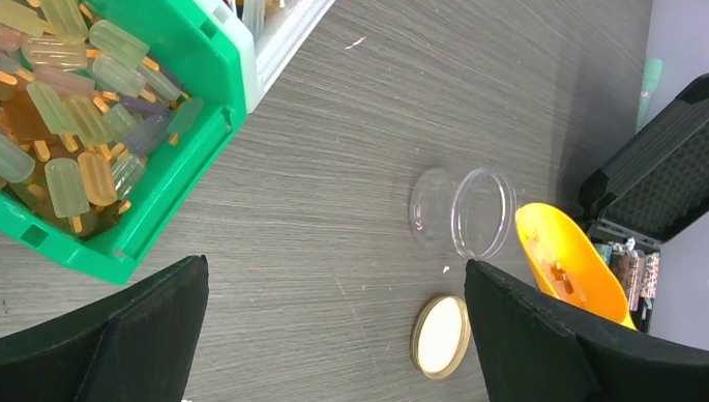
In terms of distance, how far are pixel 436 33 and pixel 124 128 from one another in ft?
0.992

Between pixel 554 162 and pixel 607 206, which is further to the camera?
pixel 554 162

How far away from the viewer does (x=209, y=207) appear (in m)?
0.289

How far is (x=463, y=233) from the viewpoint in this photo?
1.575ft

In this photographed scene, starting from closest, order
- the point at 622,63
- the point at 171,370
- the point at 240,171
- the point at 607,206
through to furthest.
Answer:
1. the point at 171,370
2. the point at 240,171
3. the point at 607,206
4. the point at 622,63

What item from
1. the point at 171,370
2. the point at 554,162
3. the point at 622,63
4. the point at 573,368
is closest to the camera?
the point at 573,368

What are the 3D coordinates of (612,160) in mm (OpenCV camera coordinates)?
(326, -51, 572)

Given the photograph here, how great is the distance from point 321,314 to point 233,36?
8.92 inches

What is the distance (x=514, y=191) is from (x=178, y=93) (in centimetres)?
42.2

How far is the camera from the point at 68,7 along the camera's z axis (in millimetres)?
212

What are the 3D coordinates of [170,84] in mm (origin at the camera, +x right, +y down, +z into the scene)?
(-101, -64, 242)

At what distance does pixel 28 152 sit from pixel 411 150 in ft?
0.973

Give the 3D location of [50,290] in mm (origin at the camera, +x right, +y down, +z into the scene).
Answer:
(-163, 48, 231)

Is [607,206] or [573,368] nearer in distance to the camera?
[573,368]

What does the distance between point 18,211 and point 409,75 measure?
1.065 feet

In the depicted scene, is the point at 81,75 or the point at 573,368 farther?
the point at 81,75

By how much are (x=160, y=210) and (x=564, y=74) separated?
56.8 cm

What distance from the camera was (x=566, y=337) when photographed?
83 millimetres

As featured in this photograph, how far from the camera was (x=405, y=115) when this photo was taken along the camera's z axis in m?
0.407

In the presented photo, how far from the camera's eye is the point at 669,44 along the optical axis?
82.6 cm

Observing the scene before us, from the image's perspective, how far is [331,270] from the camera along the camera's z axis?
1.188 feet

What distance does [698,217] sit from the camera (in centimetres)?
76.2

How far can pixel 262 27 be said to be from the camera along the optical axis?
0.881 feet
